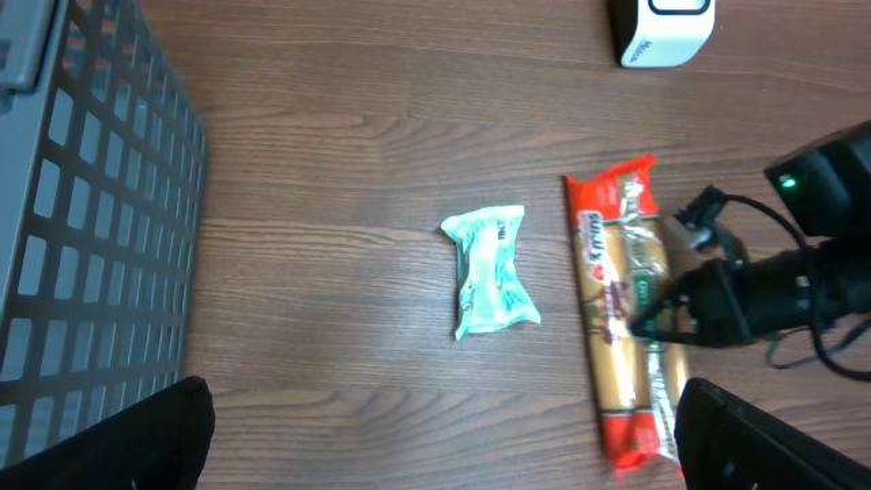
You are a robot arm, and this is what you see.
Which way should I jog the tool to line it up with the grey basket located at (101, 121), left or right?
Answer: Left, no doubt.
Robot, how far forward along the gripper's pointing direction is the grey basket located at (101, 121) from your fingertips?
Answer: Roughly 186 millimeters ahead of the tips.
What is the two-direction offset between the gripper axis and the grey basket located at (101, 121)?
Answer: Move the gripper 194 millimeters to the left and 26 millimeters up.
